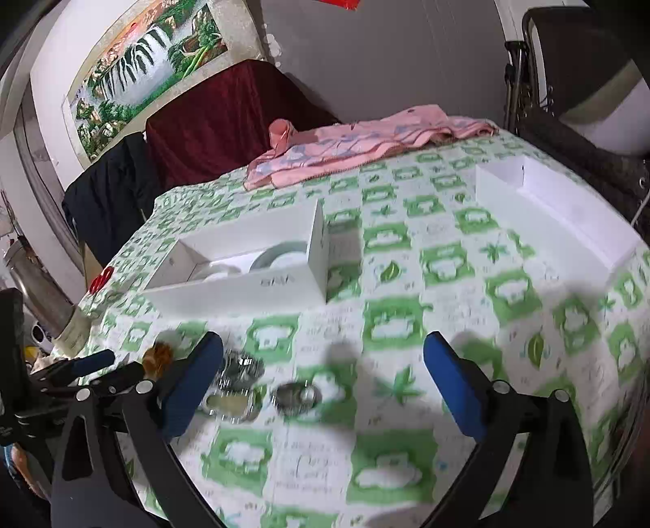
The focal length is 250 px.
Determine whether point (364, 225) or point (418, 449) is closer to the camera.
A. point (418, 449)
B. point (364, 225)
A

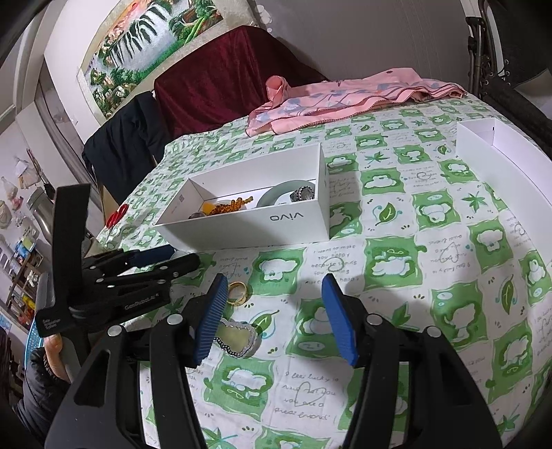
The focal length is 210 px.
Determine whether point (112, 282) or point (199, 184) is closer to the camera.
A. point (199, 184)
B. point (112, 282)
B

